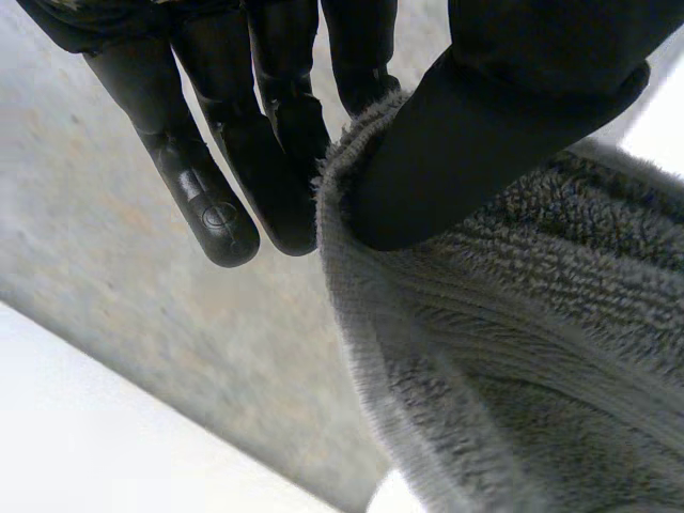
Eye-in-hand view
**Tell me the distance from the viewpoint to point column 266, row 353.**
The depth is 691 millimetres.

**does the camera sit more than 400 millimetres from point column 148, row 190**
yes

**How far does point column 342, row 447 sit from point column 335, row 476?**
Close to 53 millimetres.

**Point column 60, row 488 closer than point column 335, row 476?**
yes

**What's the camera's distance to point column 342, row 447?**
About 716 millimetres from the camera.

